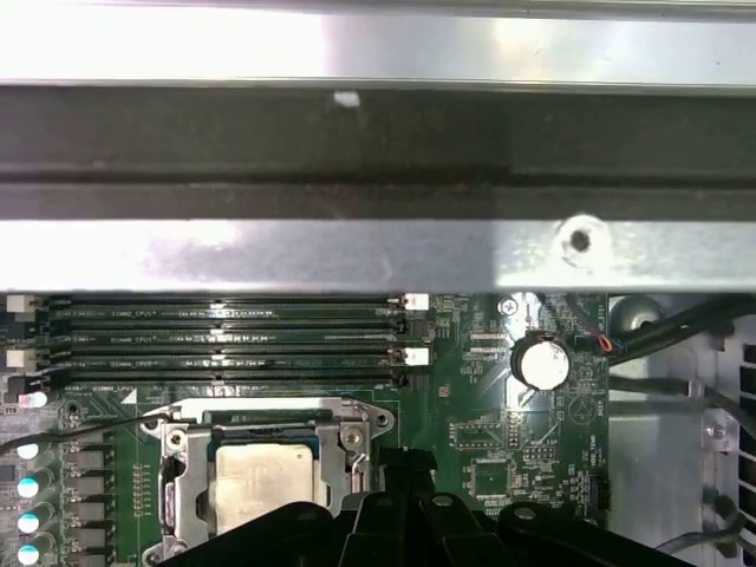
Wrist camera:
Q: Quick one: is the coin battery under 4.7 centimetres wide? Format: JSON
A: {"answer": true}
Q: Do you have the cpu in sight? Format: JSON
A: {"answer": true}
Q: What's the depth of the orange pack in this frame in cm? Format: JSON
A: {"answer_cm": null}
